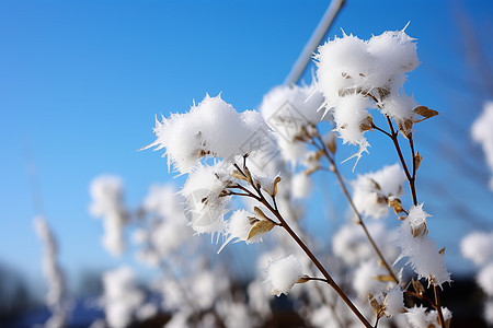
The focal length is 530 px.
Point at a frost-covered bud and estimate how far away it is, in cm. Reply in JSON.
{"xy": [206, 133], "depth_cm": 19.4}
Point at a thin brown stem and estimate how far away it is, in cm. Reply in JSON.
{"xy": [355, 210], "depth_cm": 29.2}
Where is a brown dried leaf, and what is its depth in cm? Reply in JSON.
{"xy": [260, 227], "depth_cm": 21.0}
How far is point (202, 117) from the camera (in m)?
0.20
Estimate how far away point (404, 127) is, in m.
0.20
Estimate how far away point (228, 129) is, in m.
0.20
